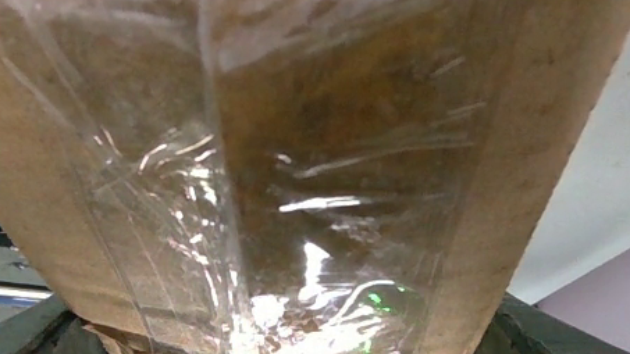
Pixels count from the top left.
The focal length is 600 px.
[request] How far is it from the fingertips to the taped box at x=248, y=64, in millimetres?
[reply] approximately 99 mm
